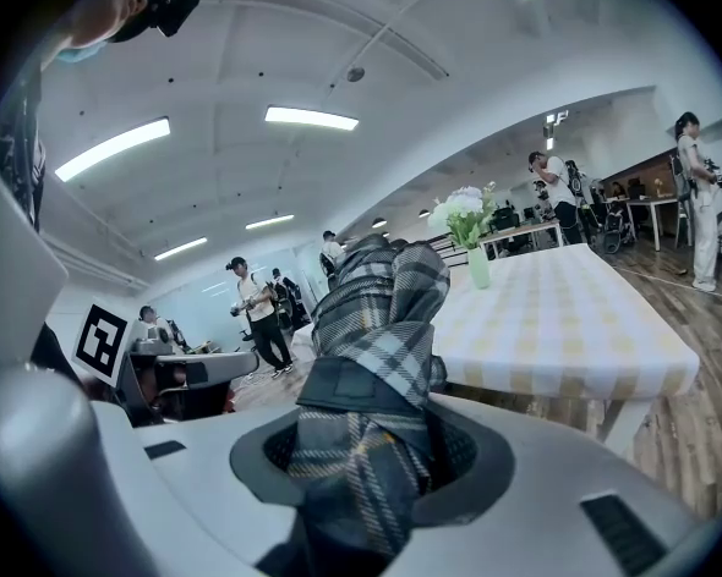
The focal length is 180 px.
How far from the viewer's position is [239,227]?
5.10m

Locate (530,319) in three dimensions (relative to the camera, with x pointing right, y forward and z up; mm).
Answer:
(338, 282, -56)

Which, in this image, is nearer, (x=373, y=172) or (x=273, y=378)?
(x=273, y=378)

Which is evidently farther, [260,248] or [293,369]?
[260,248]

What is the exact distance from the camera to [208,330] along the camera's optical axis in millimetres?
4422

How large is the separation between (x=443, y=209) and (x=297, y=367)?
295.3 centimetres

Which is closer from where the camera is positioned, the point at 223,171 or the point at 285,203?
the point at 223,171

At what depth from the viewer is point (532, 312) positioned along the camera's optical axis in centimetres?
29.8

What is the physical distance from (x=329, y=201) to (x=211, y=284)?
4.32 meters

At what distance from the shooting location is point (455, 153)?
266.4cm

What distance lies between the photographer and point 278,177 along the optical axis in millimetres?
4421

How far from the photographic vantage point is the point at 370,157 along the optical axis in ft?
12.81

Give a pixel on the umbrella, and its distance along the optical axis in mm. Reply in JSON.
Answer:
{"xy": [376, 340], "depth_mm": 86}

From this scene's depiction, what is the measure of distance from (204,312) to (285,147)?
475.8cm

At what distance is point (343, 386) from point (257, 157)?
16.469 ft

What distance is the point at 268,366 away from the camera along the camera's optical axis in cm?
320.5

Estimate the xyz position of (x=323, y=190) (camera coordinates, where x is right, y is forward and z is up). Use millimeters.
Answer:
(-1201, 5528, 3140)

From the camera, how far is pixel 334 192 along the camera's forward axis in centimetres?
524.8
